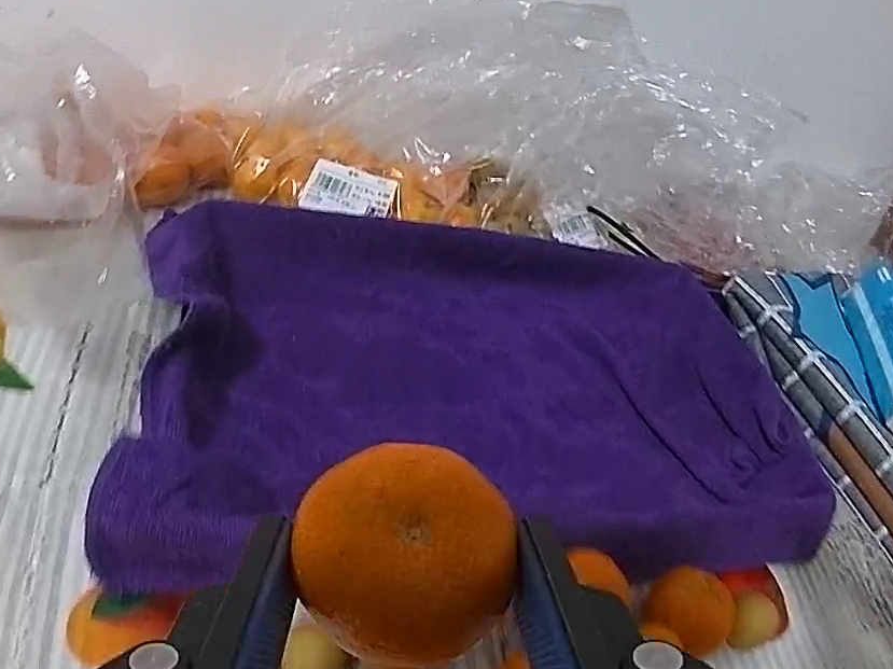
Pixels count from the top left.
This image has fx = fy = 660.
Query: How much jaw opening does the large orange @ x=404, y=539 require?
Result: 3.9 centimeters
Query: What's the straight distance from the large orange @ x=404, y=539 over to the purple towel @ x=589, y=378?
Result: 29.0 centimeters
